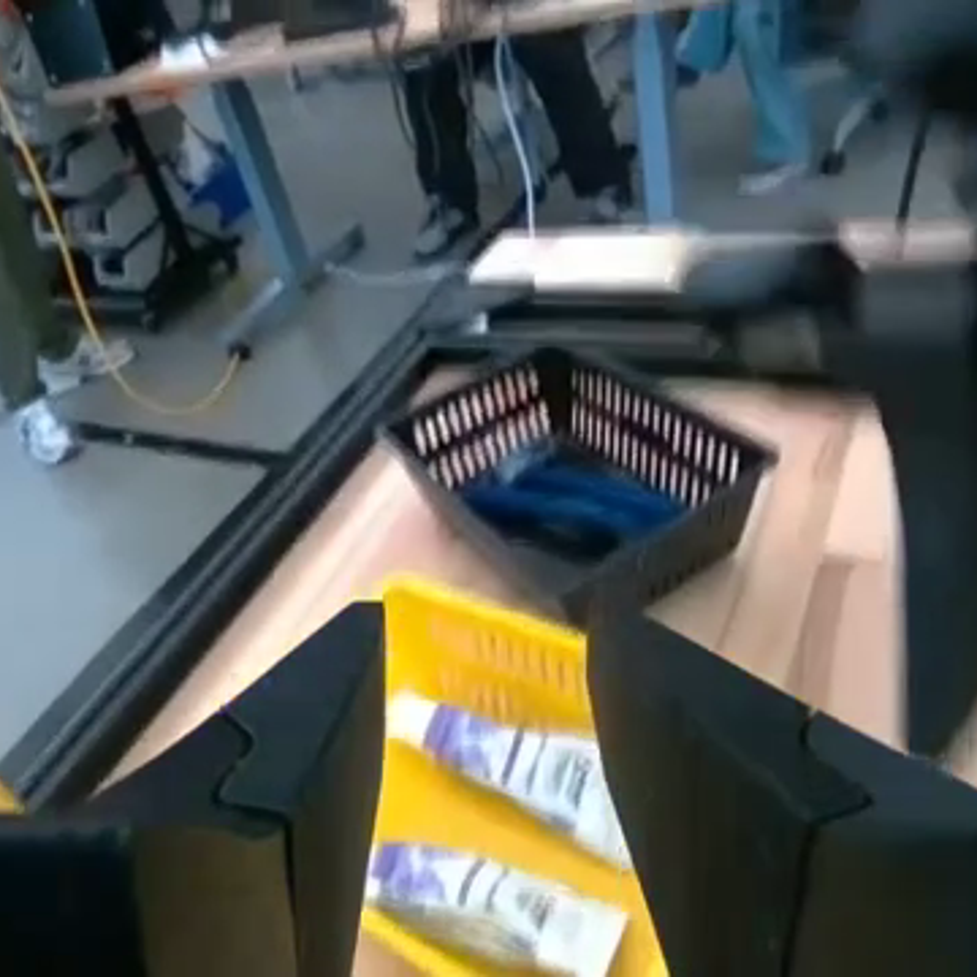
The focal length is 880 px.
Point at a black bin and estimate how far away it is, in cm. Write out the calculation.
Pixel: (557, 405)
Edge pixels: (425, 406), (716, 558)
Span in pixels = √((716 - 425)² + (558 - 406)²) = 328 px
Physical span ≈ 15.8 cm
Depth = focal length · physical span / span in pixels = 880 · 15.8 / 328 = 42.4 cm
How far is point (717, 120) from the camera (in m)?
2.898
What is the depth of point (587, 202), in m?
2.549
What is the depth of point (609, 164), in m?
2.473
